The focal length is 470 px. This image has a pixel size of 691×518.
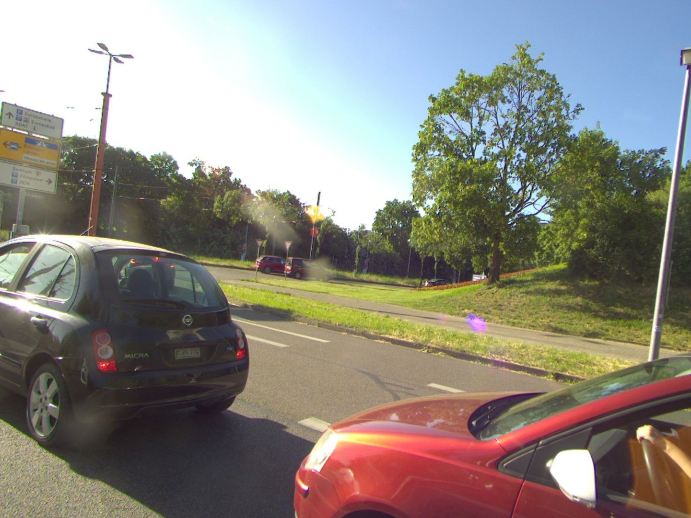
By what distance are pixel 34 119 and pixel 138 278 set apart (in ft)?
68.3

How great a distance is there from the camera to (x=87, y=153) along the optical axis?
64815mm

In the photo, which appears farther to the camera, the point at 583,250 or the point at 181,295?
the point at 583,250

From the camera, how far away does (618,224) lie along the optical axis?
19973mm

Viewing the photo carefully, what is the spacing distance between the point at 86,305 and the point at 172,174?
252ft

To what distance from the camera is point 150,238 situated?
71130 millimetres

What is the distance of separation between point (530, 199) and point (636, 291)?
22.2 ft

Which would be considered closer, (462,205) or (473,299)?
(462,205)

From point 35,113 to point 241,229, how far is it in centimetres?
5722

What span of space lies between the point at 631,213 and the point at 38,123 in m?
25.5

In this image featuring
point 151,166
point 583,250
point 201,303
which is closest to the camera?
point 201,303

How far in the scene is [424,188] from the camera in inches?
860

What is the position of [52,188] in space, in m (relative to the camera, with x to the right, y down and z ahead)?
(-12.84, -2.97, 21.87)

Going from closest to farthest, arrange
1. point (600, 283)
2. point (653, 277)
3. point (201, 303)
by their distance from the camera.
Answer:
point (201, 303) < point (653, 277) < point (600, 283)

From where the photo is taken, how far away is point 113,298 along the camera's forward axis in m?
3.71

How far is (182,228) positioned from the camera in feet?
244

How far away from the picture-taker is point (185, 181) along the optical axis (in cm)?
7727

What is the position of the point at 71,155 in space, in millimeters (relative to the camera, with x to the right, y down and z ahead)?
(-36659, -13324, 66597)

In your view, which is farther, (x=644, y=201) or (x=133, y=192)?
(x=133, y=192)

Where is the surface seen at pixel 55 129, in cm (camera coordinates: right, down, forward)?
(-1262, -541, 2179)

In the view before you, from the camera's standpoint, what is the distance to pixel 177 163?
256 feet

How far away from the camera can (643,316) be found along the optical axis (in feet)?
53.5

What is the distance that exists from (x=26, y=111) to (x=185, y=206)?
5512 cm
